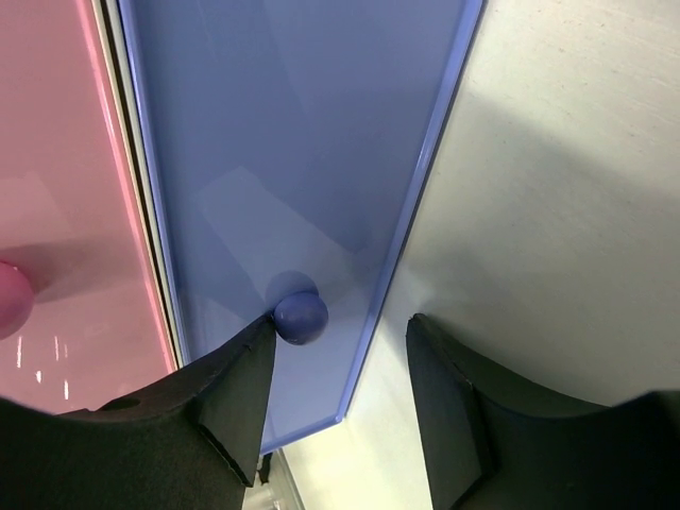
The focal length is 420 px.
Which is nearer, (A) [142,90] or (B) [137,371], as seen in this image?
(A) [142,90]

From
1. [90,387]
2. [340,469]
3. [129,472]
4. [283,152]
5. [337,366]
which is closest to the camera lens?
[129,472]

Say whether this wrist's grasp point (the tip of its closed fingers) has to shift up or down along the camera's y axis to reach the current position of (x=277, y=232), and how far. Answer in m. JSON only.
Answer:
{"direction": "up", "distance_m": 0.029}

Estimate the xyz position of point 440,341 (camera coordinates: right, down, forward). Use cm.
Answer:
(2.5, 2.2, 11.1)

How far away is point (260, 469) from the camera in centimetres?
42.0

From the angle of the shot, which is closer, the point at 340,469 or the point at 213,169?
the point at 213,169

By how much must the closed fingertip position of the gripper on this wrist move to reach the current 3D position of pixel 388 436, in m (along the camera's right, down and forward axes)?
(0.021, 0.058, 0.040)

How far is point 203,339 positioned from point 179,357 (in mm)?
13

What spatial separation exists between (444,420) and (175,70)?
9.2cm

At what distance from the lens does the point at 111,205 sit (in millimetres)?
96

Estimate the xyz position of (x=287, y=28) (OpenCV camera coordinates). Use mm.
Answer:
(-12, -45, 80)

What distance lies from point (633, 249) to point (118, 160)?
10.4 cm

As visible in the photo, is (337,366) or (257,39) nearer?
(257,39)

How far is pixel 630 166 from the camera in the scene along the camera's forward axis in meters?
0.073

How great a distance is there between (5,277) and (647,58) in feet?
0.435

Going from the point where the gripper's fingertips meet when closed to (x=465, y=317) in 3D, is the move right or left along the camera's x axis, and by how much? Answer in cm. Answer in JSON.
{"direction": "right", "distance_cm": 3.7}

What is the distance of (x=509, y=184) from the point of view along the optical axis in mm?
97

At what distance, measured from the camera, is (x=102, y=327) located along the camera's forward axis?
0.396 feet

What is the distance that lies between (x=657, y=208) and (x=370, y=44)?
0.064 meters

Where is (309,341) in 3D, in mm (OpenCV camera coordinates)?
(-13, 28, 143)

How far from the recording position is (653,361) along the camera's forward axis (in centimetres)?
7.8

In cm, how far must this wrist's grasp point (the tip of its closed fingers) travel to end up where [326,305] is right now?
0.7

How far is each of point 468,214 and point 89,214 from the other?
0.304 feet

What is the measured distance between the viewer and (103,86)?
0.078 meters

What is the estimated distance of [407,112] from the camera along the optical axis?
105 mm

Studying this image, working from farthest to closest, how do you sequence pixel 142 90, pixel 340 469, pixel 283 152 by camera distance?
pixel 340 469 > pixel 283 152 > pixel 142 90

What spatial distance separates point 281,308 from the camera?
13.7 cm
